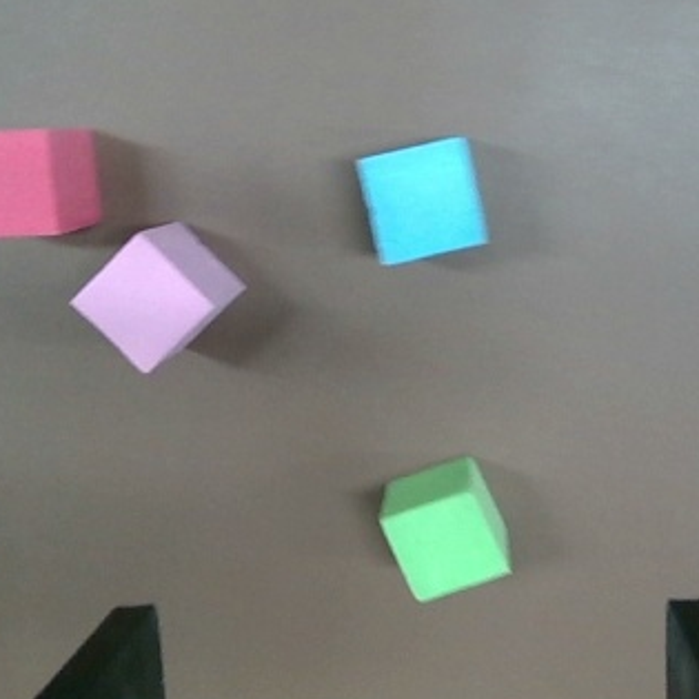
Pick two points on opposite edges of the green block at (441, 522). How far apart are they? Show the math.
True size ≈ 7.7 cm
Opposite edges: (424, 472), (465, 589)
Size in pixels = √((465 - 424)² + (589 - 472)²) = 124 px
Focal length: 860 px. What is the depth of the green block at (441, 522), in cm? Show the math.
Distance = focal length × true size / size in pixels = 860 × 7.7 / 124 = 53.4 cm
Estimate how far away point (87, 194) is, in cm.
52.1
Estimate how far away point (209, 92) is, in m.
0.525
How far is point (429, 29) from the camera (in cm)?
51.6
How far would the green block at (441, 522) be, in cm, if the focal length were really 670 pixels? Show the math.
Distance = focal length × true size / size in pixels = 670 × 7.7 / 124 = 41.6 cm
